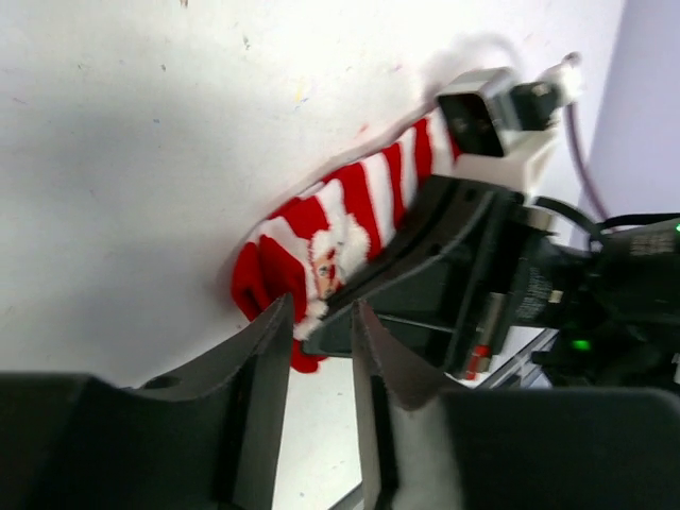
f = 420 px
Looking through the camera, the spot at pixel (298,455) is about 24 centimeters away.
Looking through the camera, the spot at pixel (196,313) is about 17 centimeters away.
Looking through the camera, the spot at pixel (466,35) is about 27 centimeters away.
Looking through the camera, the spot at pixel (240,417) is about 7 centimeters away.
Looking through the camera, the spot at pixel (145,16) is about 13 centimeters away.
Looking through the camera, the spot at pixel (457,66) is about 27 centimeters away.
